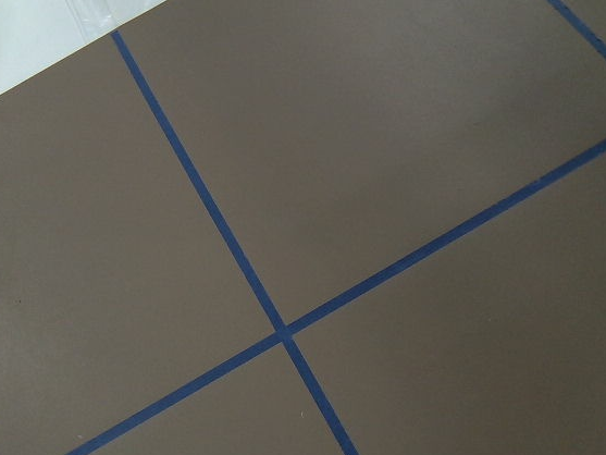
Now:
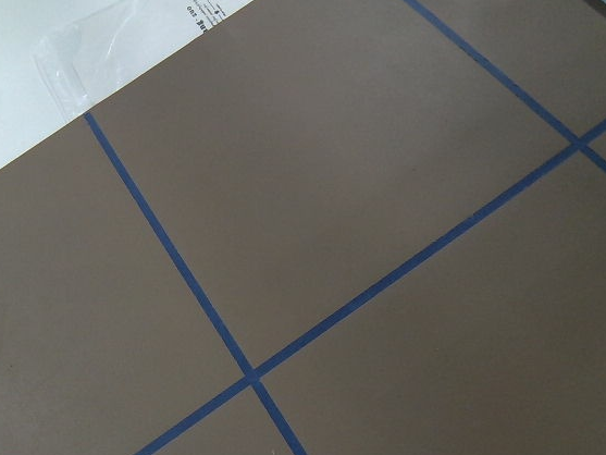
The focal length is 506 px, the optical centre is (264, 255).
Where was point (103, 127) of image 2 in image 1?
[132, 50]
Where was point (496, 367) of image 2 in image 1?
[552, 344]
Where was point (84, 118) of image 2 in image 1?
[111, 37]
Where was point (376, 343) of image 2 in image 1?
[423, 308]
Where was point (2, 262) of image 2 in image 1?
[14, 188]
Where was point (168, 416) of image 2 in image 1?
[189, 367]
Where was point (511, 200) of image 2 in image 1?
[584, 166]
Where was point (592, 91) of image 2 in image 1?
out of view
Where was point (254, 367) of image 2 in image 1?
[286, 323]
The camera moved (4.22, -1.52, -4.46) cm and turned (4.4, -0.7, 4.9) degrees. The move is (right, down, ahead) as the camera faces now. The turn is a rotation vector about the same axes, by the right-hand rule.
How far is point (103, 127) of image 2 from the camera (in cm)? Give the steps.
Match in image 1: (132, 50)
Lens distortion: small
Corrected for the turn = (132, 50) rotated by (-4.4, 0.7, -4.9) degrees = (127, 106)
Disparity in x = 127 - 103 = 24 px
Pixels from centre = 127 - 264 = -137 px
Depth = (focal length · move right - pixels from centre · move ahead) / disparity = (506 · 4.22 - (-137) · (-4.46)) / 24 = (2135.32 - 611.02) / 24 = 1524.3 / 24 = 63.5 cm
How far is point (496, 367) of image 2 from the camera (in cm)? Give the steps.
Match in image 1: (552, 344)
Lens distortion: small
Corrected for the turn = (552, 344) rotated by (-4.4, 0.7, -4.9) degrees = (573, 359)
Disparity in x = 573 - 496 = 77 px
Pixels from centre = 573 - 264 = 309 px
Depth = (focal length · move right - pixels from centre · move ahead) / disparity = (506 · 4.22 - 309 · (-4.46)) / 77 = (2135.32 - (-1378.14)) / 77 = 3513.46 / 77 = 45.6 cm
